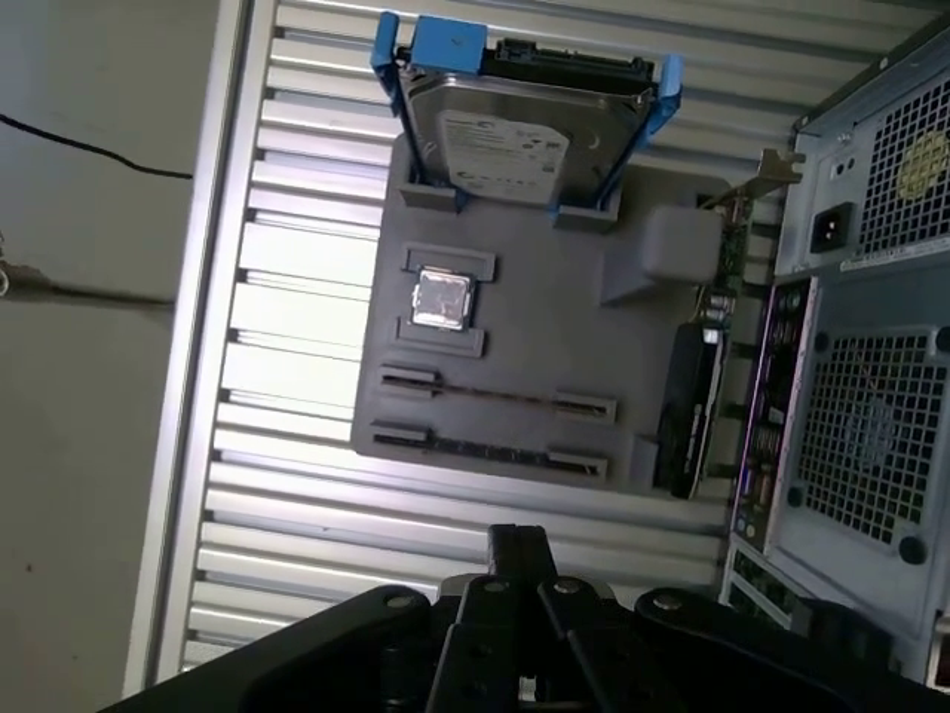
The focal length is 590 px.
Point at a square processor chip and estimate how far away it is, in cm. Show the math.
Pixel: (443, 293)
Edge pixels: (412, 294), (471, 304)
Size in pixels = √((471 - 412)² + (304 - 294)²) = 60 px
Real size ≈ 3.6 cm
Depth = focal length · real size / size in pixels = 590 · 3.6 / 60 = 35.4 cm
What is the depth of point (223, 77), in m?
0.374
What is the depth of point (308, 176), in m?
0.377
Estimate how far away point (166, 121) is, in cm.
115.5
